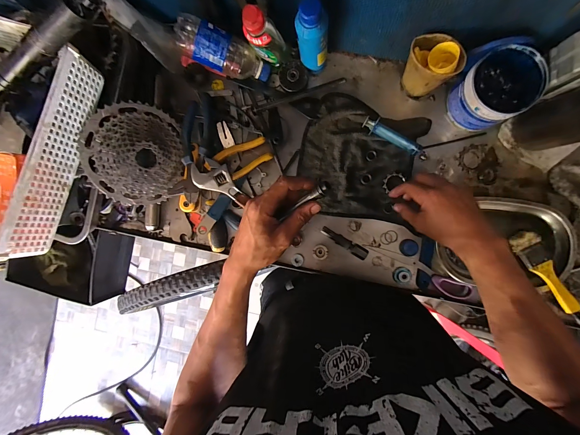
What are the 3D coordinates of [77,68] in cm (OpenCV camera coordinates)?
(-30.3, -21.3, 37.4)

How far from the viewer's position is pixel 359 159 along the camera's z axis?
49.7 centimetres

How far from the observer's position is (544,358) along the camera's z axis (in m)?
0.305

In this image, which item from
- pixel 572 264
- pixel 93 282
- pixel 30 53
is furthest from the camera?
pixel 93 282

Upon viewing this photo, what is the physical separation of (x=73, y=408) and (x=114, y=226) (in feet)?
5.297

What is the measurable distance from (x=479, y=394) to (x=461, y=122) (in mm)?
431

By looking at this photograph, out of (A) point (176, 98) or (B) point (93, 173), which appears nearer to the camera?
(B) point (93, 173)

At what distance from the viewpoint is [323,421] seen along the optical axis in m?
0.193

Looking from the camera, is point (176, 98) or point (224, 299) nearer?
point (224, 299)

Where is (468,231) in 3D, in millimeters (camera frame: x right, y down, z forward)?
(244, 19, 358)

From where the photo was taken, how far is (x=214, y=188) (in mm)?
474

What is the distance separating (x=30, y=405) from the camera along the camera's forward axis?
1472mm

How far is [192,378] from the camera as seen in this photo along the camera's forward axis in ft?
1.142

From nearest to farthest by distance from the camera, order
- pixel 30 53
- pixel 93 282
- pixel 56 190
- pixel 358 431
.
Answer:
pixel 358 431, pixel 30 53, pixel 56 190, pixel 93 282

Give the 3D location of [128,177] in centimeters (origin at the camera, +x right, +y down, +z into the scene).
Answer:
(-27.8, -6.9, 45.1)

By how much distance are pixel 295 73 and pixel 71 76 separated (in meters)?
0.343

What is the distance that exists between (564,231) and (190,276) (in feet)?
2.694

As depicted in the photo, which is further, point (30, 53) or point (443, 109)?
point (443, 109)

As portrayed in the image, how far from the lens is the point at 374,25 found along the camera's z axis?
16.89 inches

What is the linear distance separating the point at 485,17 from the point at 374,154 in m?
0.237

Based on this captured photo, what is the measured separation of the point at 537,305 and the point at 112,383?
191.0cm

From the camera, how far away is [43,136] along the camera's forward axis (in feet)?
1.167

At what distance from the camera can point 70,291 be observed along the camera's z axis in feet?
2.718
